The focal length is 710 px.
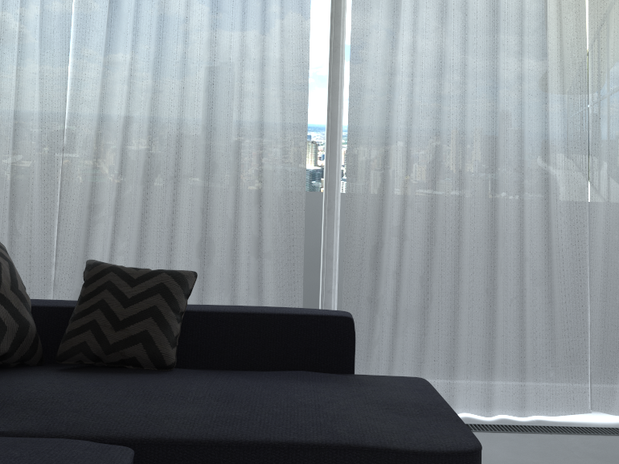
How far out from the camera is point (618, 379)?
3.23 m

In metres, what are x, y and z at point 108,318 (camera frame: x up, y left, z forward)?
(-0.29, 0.67, 2.43)

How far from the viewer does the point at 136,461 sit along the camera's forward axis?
1759mm

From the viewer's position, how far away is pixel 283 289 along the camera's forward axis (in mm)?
3267

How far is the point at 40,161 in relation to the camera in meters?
3.22

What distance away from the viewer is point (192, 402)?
6.58 ft

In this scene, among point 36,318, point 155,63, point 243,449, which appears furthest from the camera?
point 155,63

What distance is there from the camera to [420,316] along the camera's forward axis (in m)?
3.20

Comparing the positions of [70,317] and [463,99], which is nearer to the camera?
[70,317]

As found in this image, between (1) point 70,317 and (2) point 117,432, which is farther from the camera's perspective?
(1) point 70,317

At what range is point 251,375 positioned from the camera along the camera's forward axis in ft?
7.87

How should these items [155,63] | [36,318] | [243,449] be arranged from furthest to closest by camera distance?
[155,63] > [36,318] > [243,449]

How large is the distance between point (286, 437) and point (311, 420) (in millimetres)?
129

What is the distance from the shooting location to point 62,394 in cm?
199

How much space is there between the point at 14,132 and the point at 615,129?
275cm

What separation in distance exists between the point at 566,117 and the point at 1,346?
2.50m

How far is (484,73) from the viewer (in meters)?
3.22

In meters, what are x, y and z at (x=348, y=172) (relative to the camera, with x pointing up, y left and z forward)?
(0.27, -0.18, 3.20)

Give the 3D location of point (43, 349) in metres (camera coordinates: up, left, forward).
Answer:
(-0.41, 0.94, 2.59)

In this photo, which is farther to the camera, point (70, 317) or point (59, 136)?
point (59, 136)

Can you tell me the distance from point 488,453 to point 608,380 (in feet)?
2.78

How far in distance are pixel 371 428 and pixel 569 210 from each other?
1.79 metres

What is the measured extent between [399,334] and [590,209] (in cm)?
104
